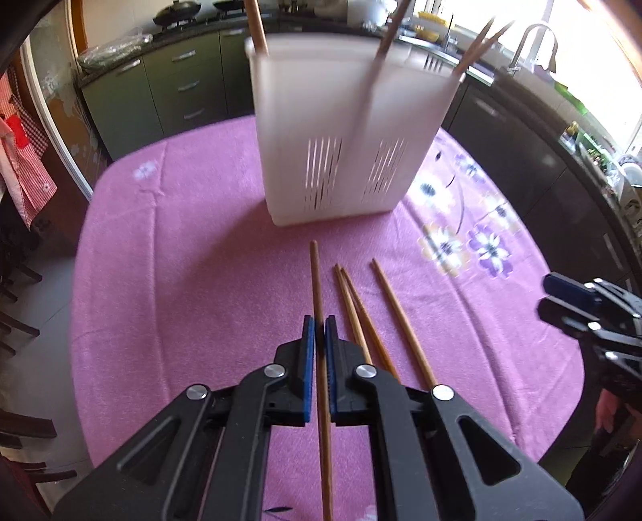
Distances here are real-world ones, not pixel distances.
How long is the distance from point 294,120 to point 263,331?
5.91 inches

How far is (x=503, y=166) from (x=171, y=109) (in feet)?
5.756

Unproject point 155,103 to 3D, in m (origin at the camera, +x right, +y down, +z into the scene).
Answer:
(-0.986, -0.975, 1.020)

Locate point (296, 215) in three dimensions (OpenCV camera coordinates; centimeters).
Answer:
(-1.9, -4.3, 21.9)

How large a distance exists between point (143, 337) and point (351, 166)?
22.3 cm

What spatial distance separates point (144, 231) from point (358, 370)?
252mm

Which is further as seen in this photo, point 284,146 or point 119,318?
point 119,318

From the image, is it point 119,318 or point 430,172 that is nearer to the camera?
point 119,318

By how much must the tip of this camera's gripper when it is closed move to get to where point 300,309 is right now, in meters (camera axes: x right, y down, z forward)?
(-0.014, 0.002, 0.062)

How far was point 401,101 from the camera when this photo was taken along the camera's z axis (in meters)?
0.127

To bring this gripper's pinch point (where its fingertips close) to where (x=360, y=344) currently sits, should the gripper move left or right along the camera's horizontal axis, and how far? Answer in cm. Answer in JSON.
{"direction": "right", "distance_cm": 3.3}

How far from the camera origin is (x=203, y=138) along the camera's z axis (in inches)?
11.68

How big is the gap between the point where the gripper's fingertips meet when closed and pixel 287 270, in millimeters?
87

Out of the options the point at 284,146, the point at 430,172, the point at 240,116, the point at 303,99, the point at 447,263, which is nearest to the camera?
the point at 303,99

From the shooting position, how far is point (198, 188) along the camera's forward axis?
0.248 metres

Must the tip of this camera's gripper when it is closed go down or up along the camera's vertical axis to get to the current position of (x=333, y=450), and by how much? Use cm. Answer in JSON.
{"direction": "down", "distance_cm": 10.2}

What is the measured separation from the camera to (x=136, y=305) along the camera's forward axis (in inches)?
7.01

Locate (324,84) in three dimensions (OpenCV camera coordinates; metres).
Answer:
(0.004, -0.098, 0.110)

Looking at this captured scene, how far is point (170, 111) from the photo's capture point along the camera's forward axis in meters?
1.137

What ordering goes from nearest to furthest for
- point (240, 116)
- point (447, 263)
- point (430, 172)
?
1. point (447, 263)
2. point (430, 172)
3. point (240, 116)

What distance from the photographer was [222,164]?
269mm

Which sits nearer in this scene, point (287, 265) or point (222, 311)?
point (222, 311)

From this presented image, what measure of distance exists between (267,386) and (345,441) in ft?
0.402

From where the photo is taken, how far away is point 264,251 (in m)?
0.216

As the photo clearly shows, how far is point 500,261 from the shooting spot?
234 millimetres

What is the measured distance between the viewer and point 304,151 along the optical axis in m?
0.154

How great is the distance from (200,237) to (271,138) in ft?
0.417
